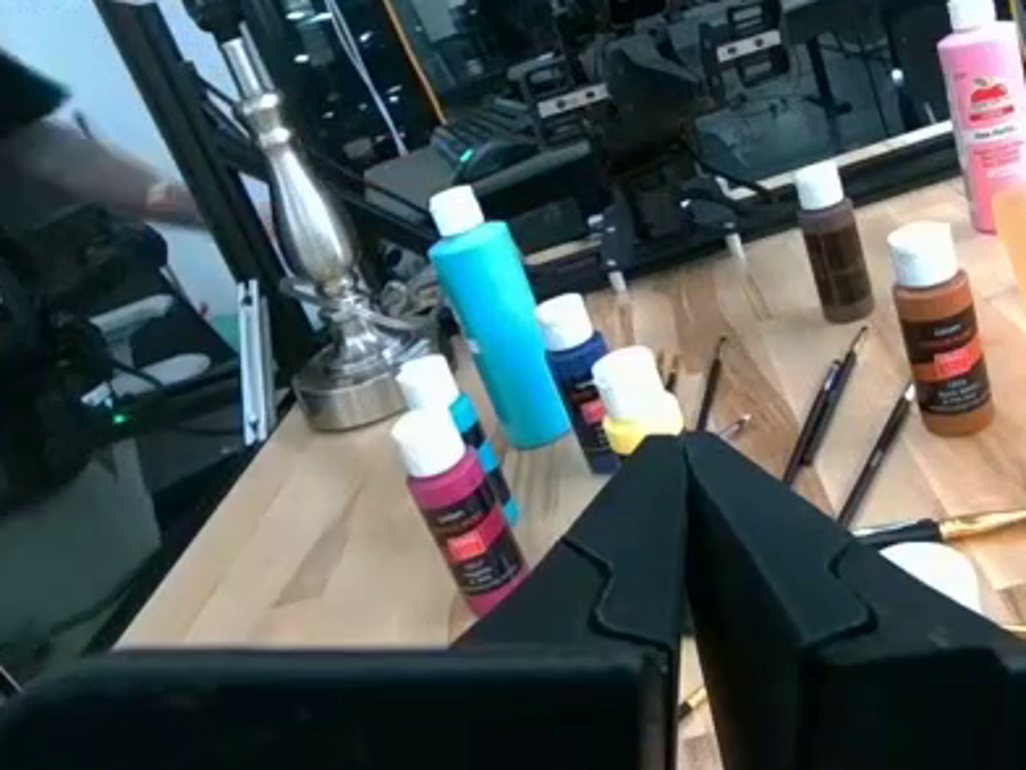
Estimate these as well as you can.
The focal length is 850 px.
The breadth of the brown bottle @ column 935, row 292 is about 32 mm.
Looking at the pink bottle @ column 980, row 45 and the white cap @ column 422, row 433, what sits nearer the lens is the white cap.
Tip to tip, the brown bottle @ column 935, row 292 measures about 102 mm.
